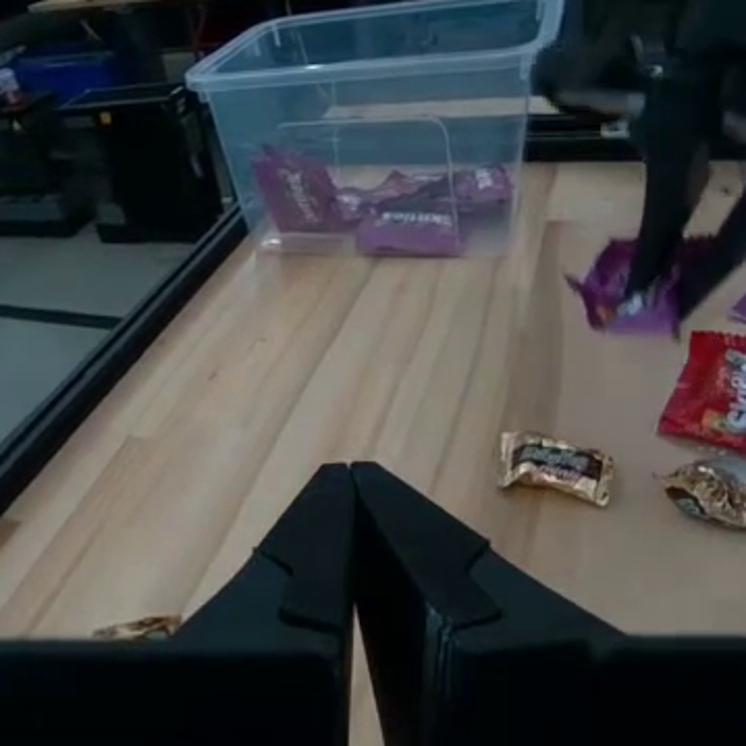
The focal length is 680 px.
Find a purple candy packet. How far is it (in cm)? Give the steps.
Pixel: (408, 229)
Edge pixels: (356, 230), (460, 230)
Size in pixels = 460 − 356 = 104 px
Actual size ≈ 7.9 cm
Distance from the camera = focal length × actual size ÷ size in pixels = 680 × 7.9 ÷ 104 = 51.7 cm
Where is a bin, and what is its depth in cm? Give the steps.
Pixel: (366, 98)
Edge pixels: (217, 126), (524, 126)
Size in pixels = 524 − 217 = 307 px
Actual size ≈ 21.8 cm
Distance from the camera = focal length × actual size ÷ size in pixels = 680 × 21.8 ÷ 307 = 48.3 cm
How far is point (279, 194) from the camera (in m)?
0.531
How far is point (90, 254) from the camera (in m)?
2.687
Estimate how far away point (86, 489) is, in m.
0.381
